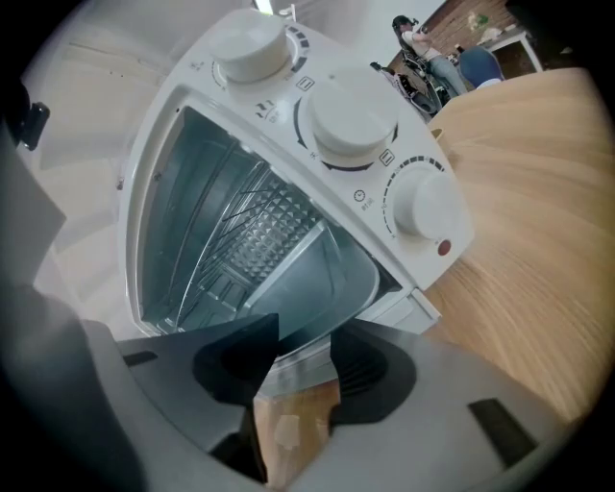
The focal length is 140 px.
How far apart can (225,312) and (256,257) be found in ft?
0.512

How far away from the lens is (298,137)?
60 millimetres

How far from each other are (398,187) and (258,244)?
0.334 meters

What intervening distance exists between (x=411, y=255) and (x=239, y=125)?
0.422 feet

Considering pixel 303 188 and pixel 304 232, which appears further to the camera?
pixel 304 232

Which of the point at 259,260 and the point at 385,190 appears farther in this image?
the point at 259,260

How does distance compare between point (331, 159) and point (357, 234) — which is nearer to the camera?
point (331, 159)

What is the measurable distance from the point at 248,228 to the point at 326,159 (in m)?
0.312

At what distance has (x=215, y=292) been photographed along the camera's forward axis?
12.08 inches

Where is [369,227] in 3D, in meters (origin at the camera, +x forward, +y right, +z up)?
(0.078, 0.036, 0.010)

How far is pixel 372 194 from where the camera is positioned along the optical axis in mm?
70

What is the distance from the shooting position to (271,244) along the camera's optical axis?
354 mm

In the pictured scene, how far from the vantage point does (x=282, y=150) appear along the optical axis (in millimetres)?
65

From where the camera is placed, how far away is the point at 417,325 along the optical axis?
0.261 ft

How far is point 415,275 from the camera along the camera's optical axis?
0.297 feet

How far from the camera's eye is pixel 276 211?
322mm

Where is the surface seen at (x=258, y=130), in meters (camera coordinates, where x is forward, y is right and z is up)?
(0.060, -0.023, 0.057)
